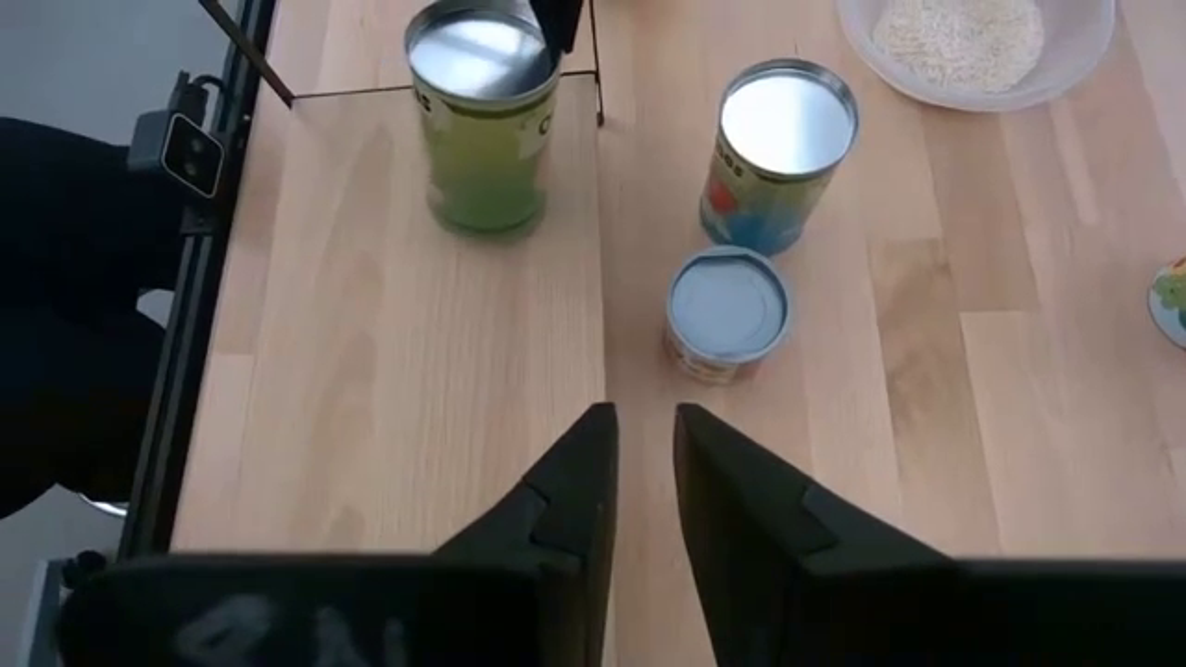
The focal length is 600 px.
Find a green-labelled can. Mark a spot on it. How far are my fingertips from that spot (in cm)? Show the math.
Where the fingertips would meet: pixel (649, 434), depth ≈ 10.9 cm
Green-labelled can: pixel (484, 67), depth ≈ 25.7 cm
Forward = object depth - fingertip depth = 25.7 - 10.9 = 14.8 cm
Right of the fingertips ≈ -5.6 cm
Down from the fingertips ≈ -13.3 cm
Distance = √(forward² + right² + down²) = √(14.8² + (-5.6)² + (-13.3)²) = 20.7 cm
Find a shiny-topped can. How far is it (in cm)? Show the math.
Location: (788, 123)
Edges: (717, 140), (832, 170)
Size in the image = √((832 - 717)² + (170 - 140)²) = 119 px
Actual size ≈ 5.7 cm
Depth = focal length × actual size / size in the image = 600 × 5.7 / 119 = 28.7 cm
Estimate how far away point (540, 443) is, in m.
0.30
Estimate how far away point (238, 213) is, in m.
0.42
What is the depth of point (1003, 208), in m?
0.37
